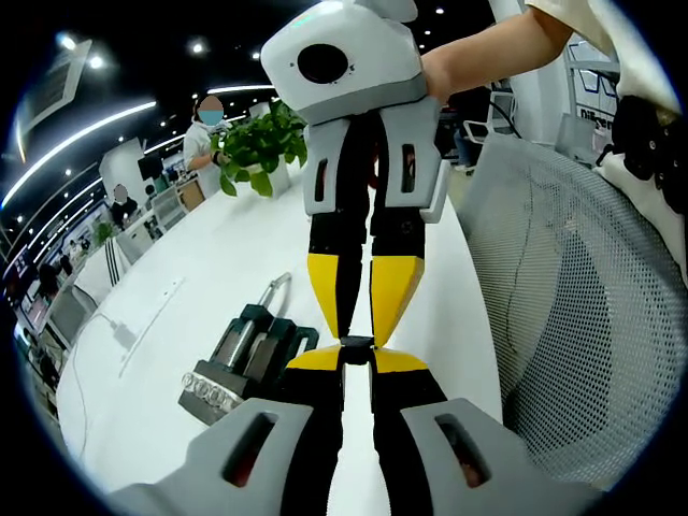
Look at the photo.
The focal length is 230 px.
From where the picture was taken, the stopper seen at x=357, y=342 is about 11cm away.
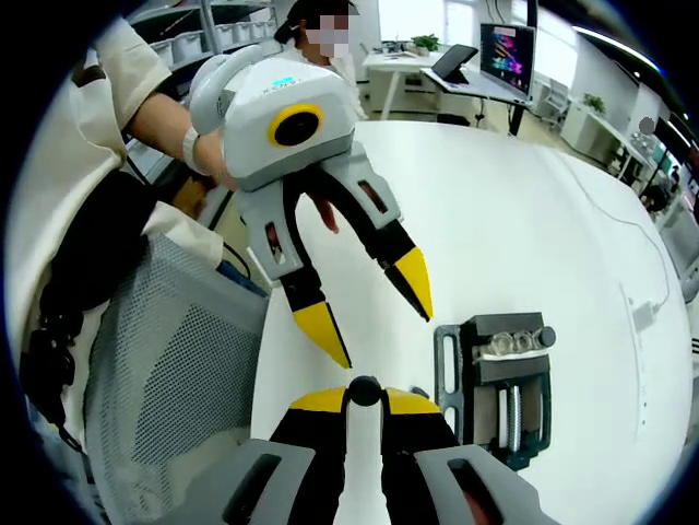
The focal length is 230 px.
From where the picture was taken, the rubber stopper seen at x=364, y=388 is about 12cm away.
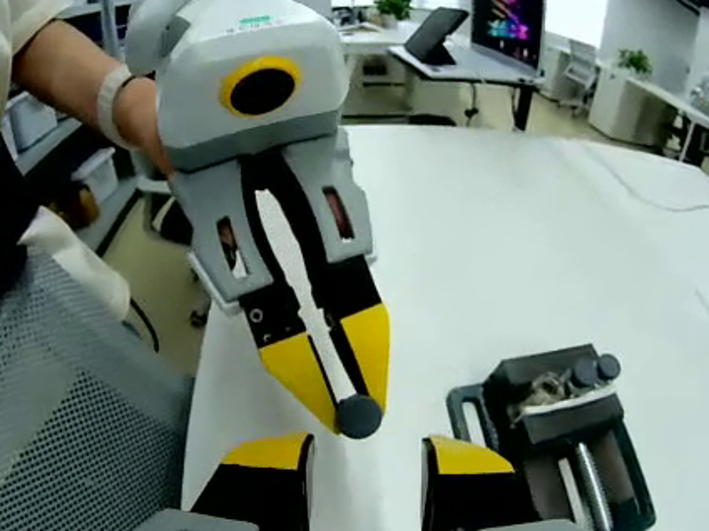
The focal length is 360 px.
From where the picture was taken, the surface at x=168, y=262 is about 141cm away.
